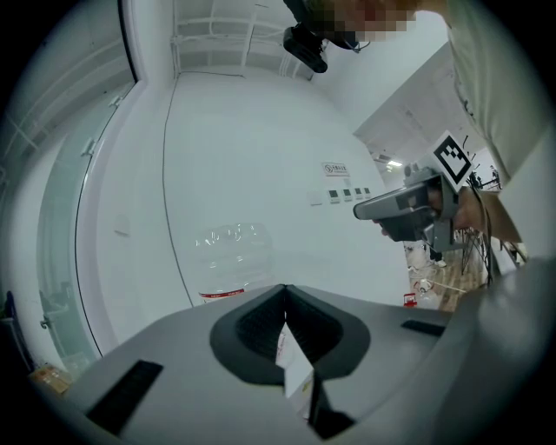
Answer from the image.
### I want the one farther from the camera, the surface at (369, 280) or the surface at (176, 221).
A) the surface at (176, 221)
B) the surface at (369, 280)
B)

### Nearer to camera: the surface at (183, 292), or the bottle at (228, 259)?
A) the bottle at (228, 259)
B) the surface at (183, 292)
A)

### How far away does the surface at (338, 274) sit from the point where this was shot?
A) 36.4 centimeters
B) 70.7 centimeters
B)

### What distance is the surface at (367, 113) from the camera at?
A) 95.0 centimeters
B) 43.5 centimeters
A)

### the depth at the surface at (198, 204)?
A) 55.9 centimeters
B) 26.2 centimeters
A)

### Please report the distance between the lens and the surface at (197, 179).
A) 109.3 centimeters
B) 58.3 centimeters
B)

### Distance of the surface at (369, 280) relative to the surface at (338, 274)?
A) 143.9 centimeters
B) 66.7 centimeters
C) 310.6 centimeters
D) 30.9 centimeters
D)

